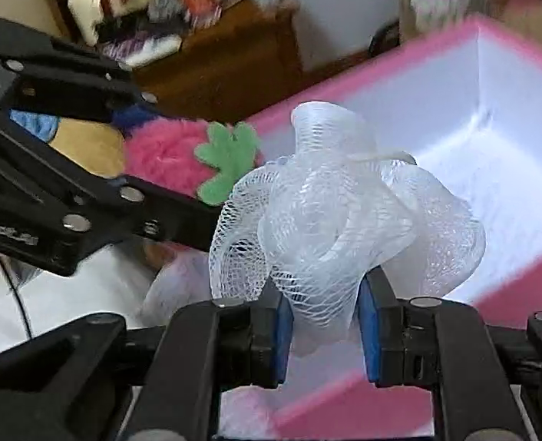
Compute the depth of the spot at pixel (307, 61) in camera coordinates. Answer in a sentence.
The spot at pixel (307, 61) appears at a camera distance of 160.7 cm.
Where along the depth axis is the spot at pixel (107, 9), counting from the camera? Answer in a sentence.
The spot at pixel (107, 9) has a depth from the camera of 108.5 cm.
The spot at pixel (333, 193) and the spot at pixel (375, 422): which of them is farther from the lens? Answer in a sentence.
Between the spot at pixel (333, 193) and the spot at pixel (375, 422), the one lying at greater depth is the spot at pixel (375, 422).
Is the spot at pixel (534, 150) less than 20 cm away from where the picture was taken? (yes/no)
No
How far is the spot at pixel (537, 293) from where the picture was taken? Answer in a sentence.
The scene depth at the spot at pixel (537, 293) is 27.3 cm.
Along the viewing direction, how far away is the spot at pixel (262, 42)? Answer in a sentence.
The distance between the lens and the spot at pixel (262, 42) is 110.4 cm.
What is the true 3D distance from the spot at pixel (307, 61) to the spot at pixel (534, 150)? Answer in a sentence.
A string stretched from the spot at pixel (307, 61) to the spot at pixel (534, 150) would measure 125.1 cm.
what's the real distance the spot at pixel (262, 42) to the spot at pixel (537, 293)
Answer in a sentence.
A straight line from the spot at pixel (262, 42) to the spot at pixel (537, 293) would be 93.3 cm long.
